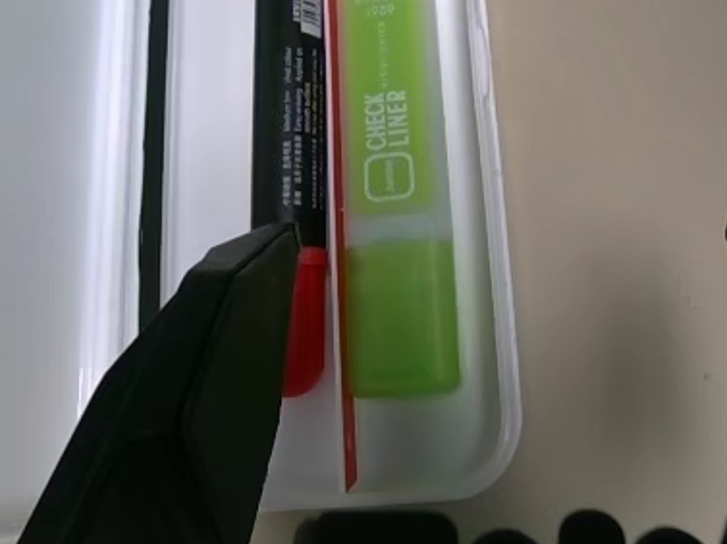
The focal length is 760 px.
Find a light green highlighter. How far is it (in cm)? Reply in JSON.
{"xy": [400, 218], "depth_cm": 17.2}
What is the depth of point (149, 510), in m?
0.08
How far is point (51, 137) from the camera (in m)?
0.17
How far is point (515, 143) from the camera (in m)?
0.19
